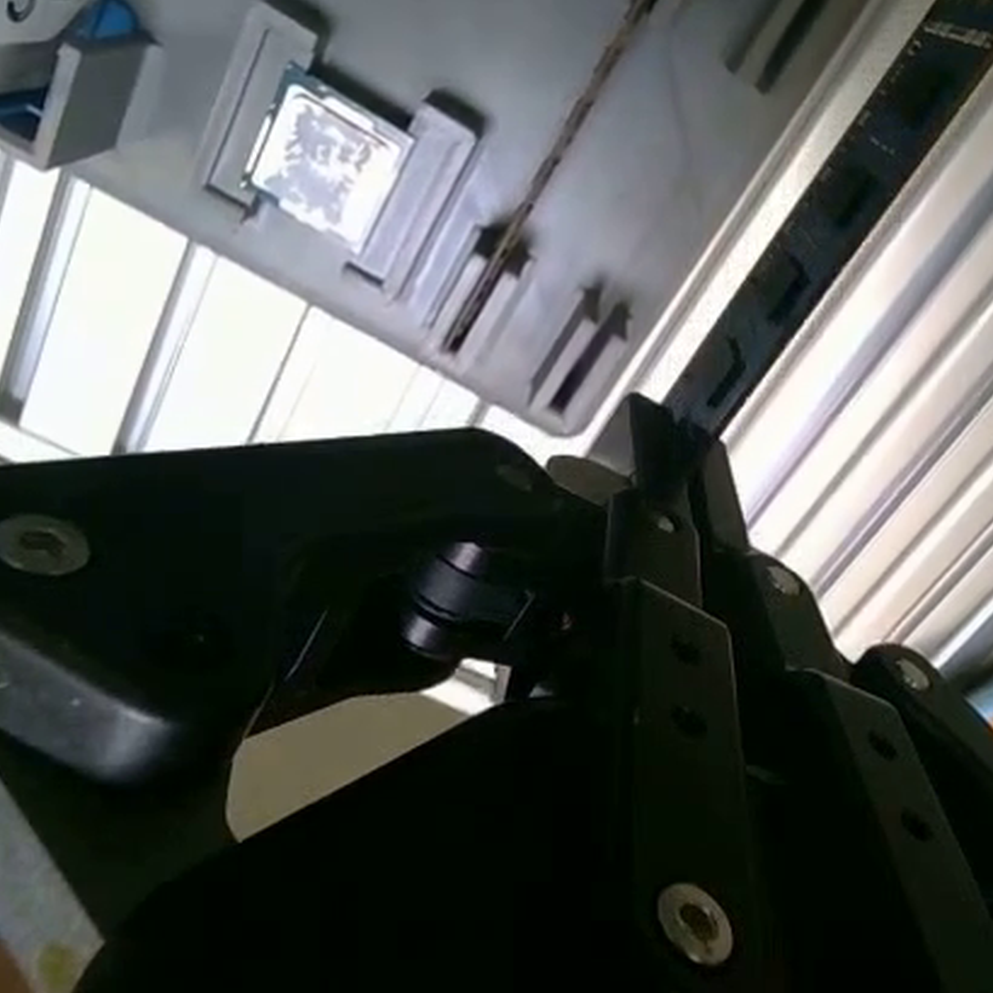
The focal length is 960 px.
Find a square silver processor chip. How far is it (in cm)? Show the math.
Pixel: (325, 156)
Edge pixels: (264, 129), (389, 192)
Span in the image = √((389 - 264)² + (192 - 129)²) = 140 px
Real span ≈ 3.7 cm
Depth = focal length · real span / span in the image = 960 · 3.7 / 140 = 25.4 cm
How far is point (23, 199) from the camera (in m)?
0.287
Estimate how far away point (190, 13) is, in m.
0.253
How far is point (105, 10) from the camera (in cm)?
24.5
